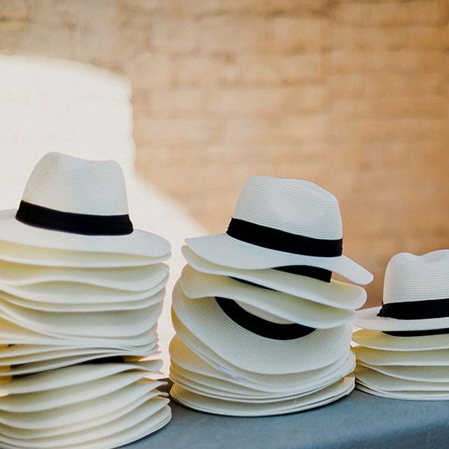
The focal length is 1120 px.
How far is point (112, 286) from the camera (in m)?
1.862
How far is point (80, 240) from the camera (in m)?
1.862
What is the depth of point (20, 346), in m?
1.836
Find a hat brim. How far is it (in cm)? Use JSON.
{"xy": [270, 258], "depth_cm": 197.4}
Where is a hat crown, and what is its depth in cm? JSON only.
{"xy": [290, 207], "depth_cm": 202.2}
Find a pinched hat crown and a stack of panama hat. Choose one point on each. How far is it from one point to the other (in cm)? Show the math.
Pinched hat crown: pixel (76, 197), depth ≈ 188.6 cm
Stack of panama hat: pixel (267, 306), depth ≈ 196.0 cm
Offset in the image plane ≈ 37.2 cm
Depth offset = 196.0 - 188.6 = 7.4 cm
Distance = √(offset in the image plane² + depth offset²) = √(37.2² + 7.4²) = 37.9 cm
